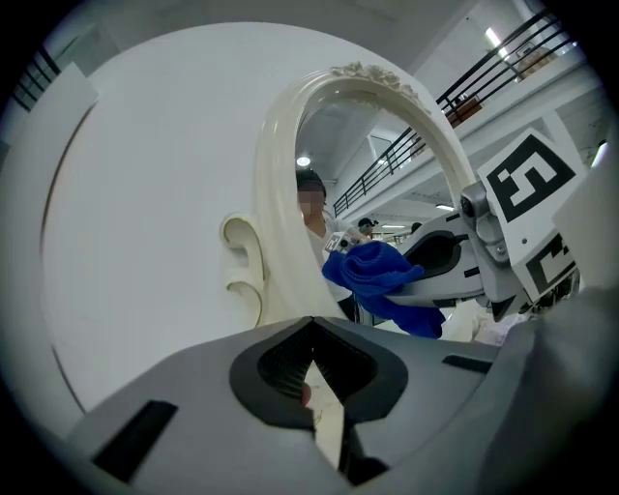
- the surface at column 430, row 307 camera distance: 112 mm
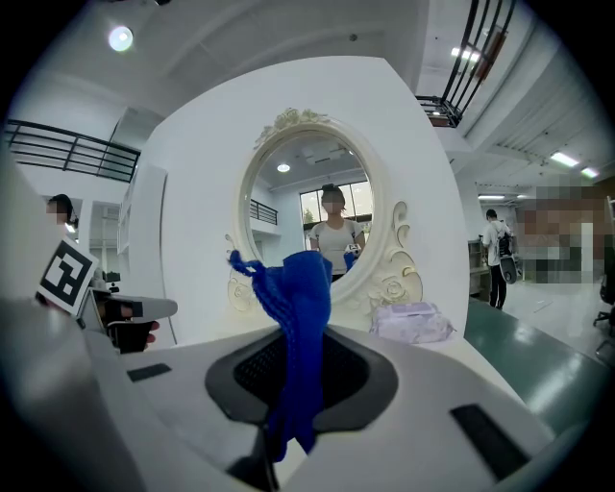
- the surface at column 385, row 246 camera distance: 345 mm
